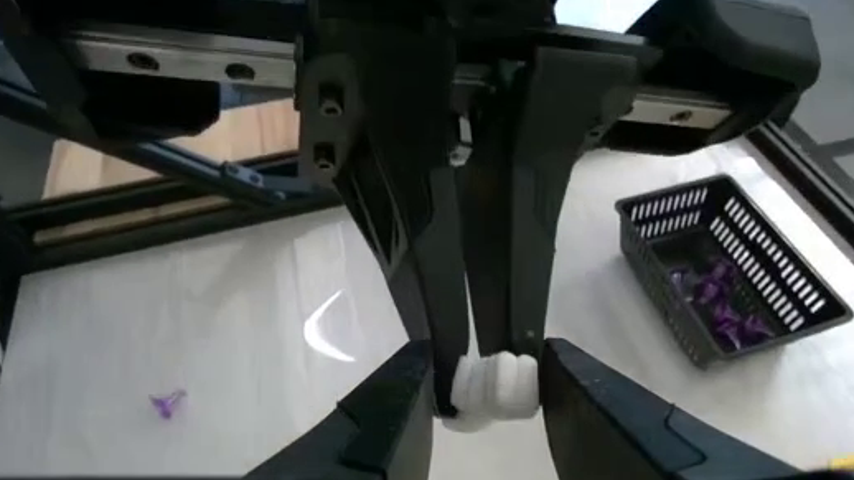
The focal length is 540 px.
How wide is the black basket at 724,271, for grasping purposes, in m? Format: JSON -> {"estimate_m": 0.114}
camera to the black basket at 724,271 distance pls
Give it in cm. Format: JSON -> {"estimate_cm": 45.6}
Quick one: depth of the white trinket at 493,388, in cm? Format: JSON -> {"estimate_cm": 10.2}
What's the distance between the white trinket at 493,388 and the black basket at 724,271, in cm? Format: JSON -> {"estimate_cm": 42.2}
